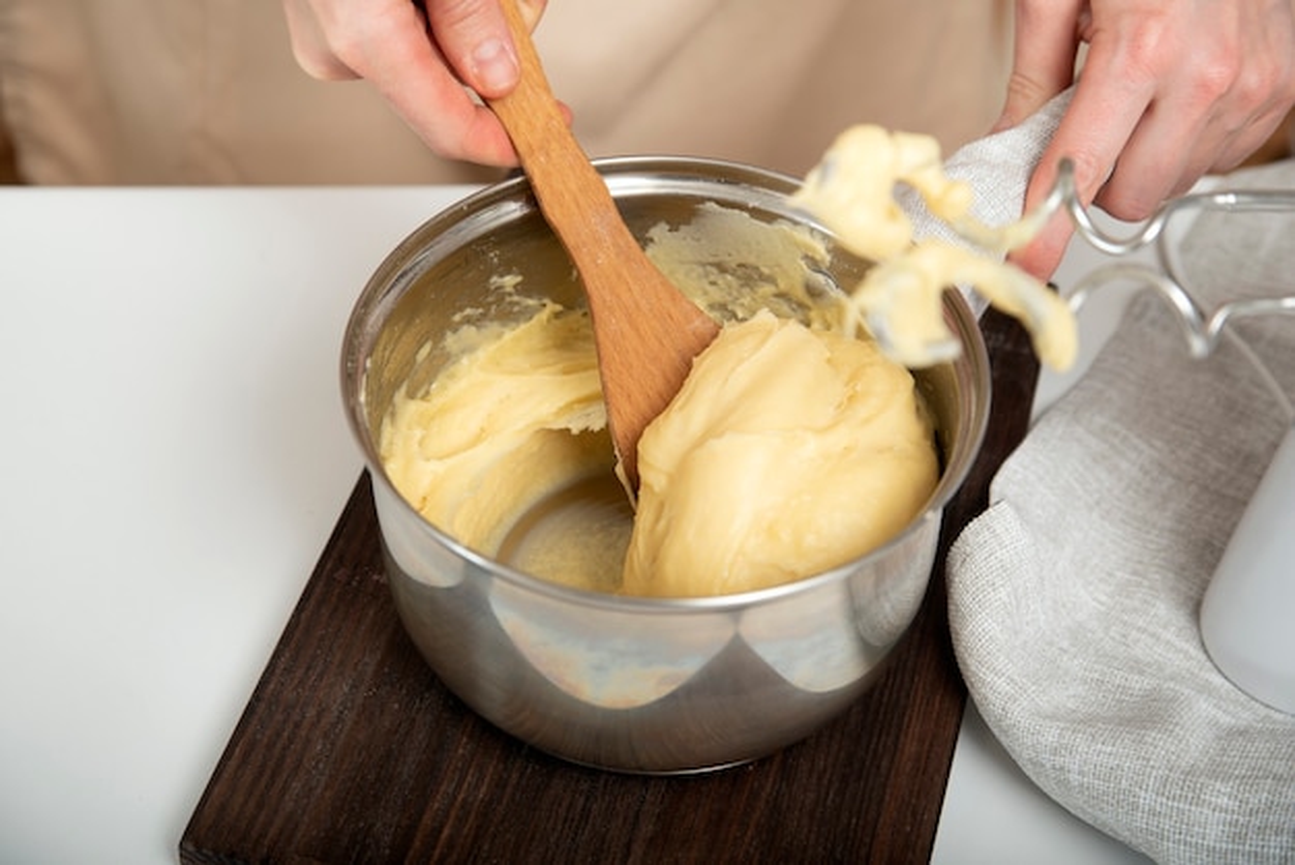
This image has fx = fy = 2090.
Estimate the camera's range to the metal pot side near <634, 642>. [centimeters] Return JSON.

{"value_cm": 54.0}

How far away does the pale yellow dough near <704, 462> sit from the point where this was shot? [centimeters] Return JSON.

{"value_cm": 60.4}

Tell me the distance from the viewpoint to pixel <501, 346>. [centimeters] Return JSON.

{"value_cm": 70.0}

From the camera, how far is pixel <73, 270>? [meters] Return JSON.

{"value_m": 0.757}

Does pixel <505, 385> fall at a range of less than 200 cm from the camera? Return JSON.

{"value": true}

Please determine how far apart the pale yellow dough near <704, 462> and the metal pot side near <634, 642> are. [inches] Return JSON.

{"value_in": 3.2}

